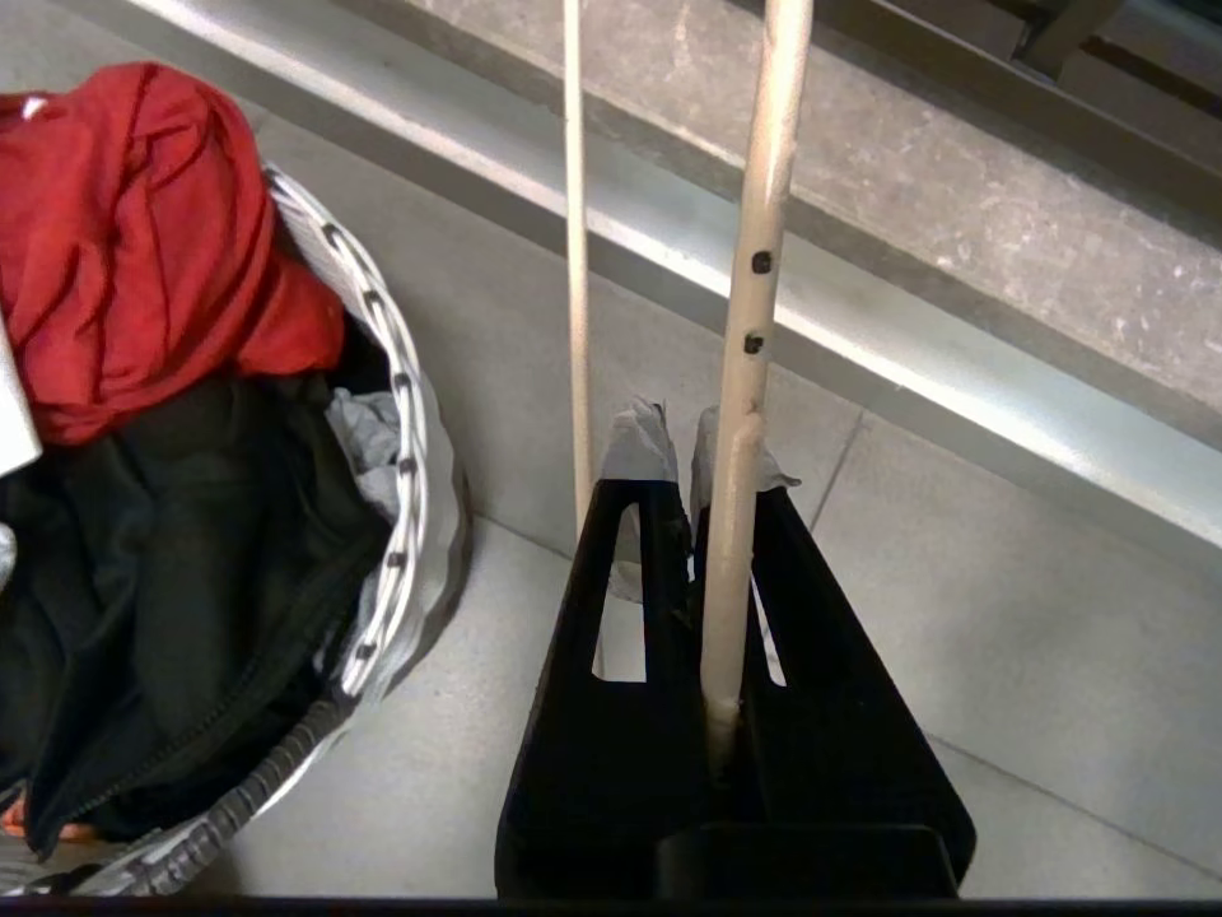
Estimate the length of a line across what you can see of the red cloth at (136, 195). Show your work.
Real size ≈ 13.1 cm
Endpoints: (99, 72), (193, 382)
Size in the image = √((193 - 99)² + (382 - 72)²) = 324 px
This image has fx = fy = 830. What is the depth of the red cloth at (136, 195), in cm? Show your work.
Distance from the camera = focal length · real size / size in the image = 830 · 13.1 / 324 = 33.6 cm
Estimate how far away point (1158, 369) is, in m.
0.463
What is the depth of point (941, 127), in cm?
47.4
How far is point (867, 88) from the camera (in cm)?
47.5
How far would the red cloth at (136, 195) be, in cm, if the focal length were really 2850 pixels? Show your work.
Distance from the camera = focal length · real size / size in the image = 2850 · 13.1 / 324 = 115.2 cm
